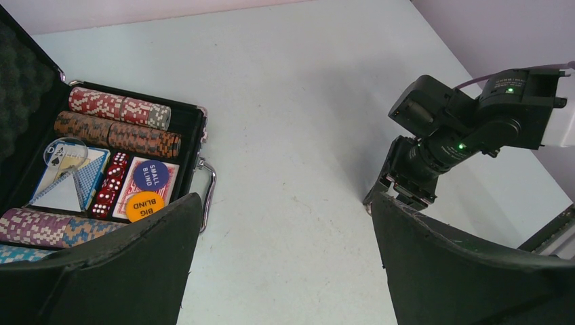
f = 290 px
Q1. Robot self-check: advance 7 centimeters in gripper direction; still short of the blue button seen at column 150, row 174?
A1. yes

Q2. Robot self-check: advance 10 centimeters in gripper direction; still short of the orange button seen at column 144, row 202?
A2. yes

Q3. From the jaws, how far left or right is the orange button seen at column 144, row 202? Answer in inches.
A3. left: 8

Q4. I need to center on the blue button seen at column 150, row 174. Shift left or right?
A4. left

